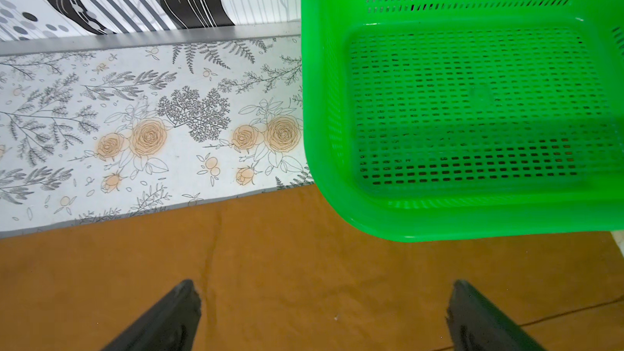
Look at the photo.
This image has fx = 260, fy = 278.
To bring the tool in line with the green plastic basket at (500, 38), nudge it right.
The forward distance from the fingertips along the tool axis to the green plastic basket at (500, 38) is 27 centimeters.
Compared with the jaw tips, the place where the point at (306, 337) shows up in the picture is lower.
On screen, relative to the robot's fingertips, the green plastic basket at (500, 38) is higher.
